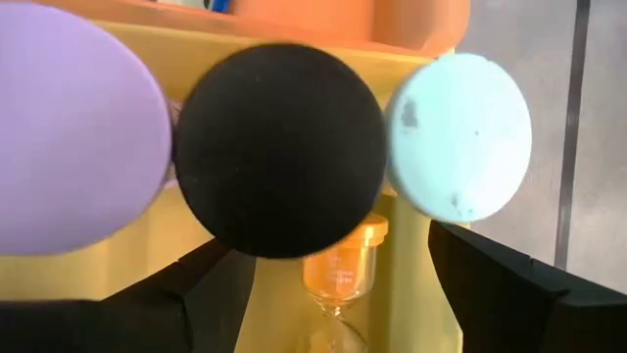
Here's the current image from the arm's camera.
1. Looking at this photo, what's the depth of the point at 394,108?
The camera is 7.4 centimetres from the point at 394,108.
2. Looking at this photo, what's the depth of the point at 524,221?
The camera is 132.5 centimetres from the point at 524,221.
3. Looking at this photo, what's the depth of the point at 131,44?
The camera is 8.8 centimetres from the point at 131,44.
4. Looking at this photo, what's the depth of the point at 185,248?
The camera is 15.5 centimetres from the point at 185,248.
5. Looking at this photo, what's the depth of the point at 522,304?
The camera is 6.5 centimetres from the point at 522,304.
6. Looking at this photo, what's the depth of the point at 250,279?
The camera is 9.6 centimetres from the point at 250,279.
